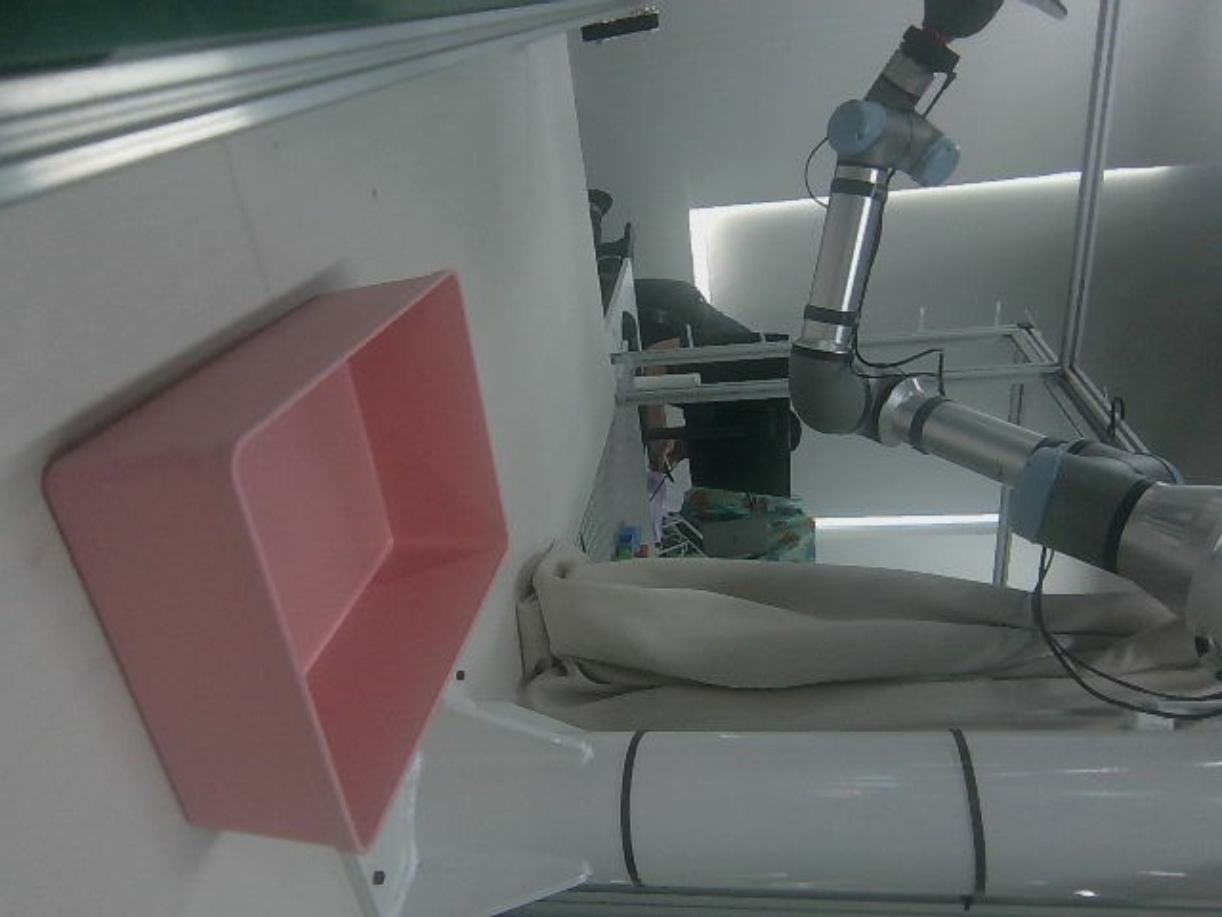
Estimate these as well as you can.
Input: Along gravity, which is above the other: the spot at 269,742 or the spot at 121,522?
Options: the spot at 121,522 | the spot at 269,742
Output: the spot at 269,742
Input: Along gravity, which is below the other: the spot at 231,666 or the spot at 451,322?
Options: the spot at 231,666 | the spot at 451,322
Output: the spot at 231,666
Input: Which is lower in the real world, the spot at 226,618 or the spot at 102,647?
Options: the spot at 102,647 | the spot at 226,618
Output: the spot at 102,647
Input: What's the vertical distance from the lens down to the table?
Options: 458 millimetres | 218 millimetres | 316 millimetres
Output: 316 millimetres
